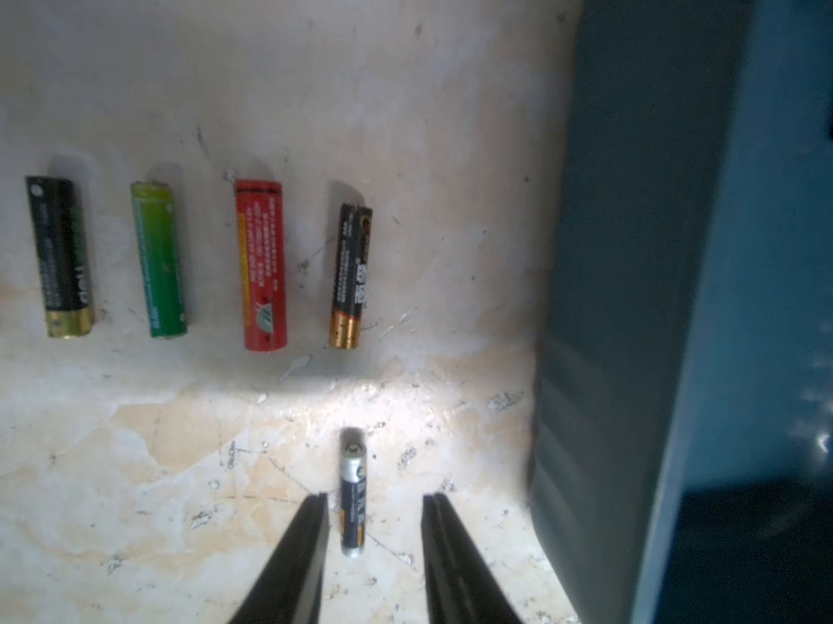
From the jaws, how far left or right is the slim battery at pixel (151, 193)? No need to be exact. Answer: Roughly 6 centimeters left.
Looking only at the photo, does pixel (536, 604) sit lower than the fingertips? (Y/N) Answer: Y.
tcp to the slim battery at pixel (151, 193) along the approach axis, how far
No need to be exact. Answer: About 4 centimeters.
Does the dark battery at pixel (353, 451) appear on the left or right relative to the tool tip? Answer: Left, no doubt.
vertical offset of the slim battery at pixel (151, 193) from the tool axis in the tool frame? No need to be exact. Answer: For the arm to point straight at the slim battery at pixel (151, 193), its up/down shift in the gripper frame is 7 centimeters up.
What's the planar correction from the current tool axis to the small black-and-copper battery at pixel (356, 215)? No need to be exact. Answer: The gripper should go 1 centimeter left and 7 centimeters up.
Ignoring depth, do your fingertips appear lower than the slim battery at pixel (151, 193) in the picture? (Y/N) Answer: Y.
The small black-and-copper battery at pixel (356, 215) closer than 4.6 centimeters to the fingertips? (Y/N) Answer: N
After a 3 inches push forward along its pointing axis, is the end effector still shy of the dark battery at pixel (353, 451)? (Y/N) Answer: N
